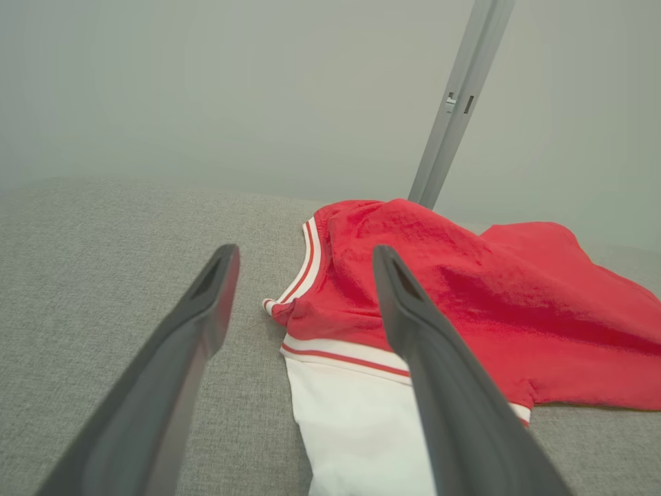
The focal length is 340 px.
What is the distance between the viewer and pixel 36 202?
33.0 centimetres

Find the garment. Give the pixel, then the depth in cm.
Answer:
(474,304), 28.3 cm

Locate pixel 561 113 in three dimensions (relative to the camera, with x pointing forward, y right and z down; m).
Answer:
(0.725, 0.475, -0.279)

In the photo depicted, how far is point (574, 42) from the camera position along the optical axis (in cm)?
65.0

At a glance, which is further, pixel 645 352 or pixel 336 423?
pixel 645 352

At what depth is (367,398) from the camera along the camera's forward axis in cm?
21.3

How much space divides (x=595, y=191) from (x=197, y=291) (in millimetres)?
1007

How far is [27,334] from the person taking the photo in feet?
0.65

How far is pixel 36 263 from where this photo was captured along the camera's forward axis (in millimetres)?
251

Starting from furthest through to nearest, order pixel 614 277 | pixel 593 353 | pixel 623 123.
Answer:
1. pixel 623 123
2. pixel 614 277
3. pixel 593 353

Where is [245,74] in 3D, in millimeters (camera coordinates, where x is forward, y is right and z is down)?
(615, -161, -331)

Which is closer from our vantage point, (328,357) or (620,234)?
(328,357)

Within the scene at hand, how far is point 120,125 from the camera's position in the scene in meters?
0.64

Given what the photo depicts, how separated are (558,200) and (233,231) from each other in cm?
81.2

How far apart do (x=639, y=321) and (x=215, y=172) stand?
2.289 feet

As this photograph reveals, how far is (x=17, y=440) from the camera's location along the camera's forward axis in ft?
0.50

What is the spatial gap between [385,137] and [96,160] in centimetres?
62.4

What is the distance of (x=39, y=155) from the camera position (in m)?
0.65
